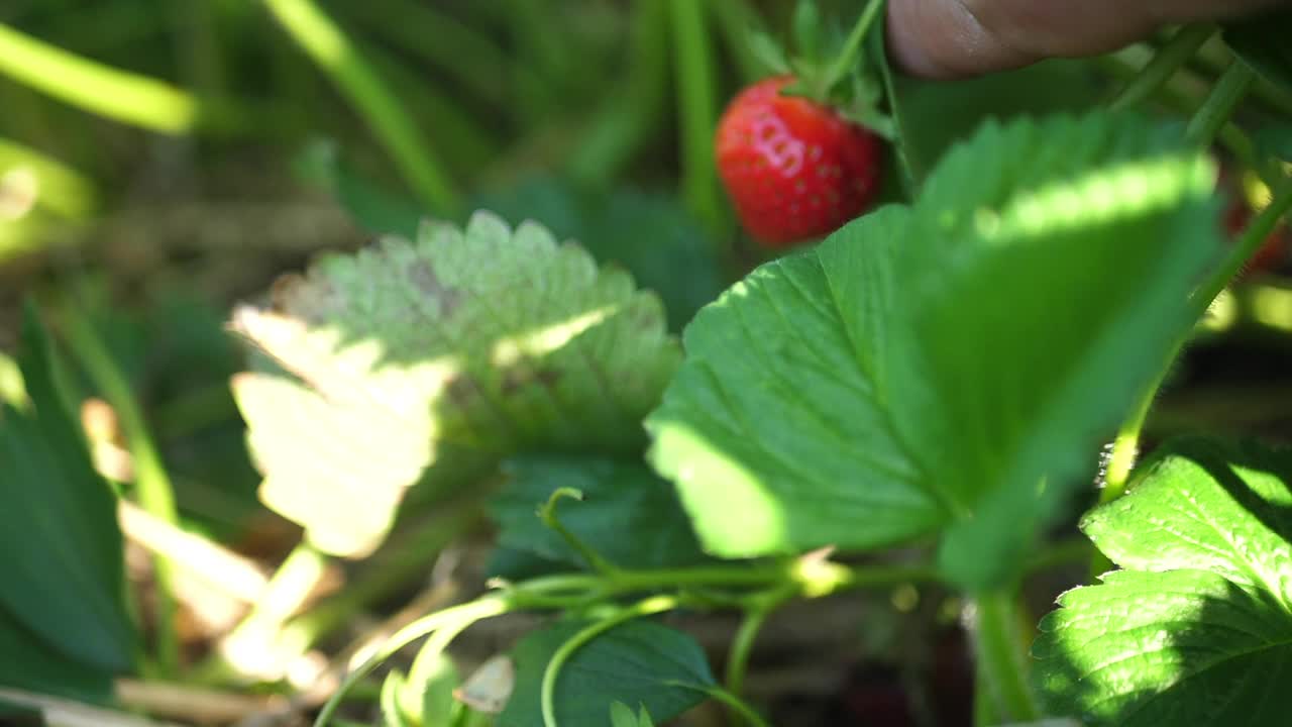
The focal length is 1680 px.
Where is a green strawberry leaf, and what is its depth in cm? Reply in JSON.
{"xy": [942, 352], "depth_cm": 16.5}
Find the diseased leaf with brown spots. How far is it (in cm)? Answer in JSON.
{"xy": [442, 372], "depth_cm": 24.1}
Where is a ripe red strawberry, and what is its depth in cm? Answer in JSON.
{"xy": [793, 165], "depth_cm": 24.6}
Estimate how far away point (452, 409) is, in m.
0.244
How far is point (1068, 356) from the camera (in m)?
0.160
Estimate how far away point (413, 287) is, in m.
0.238
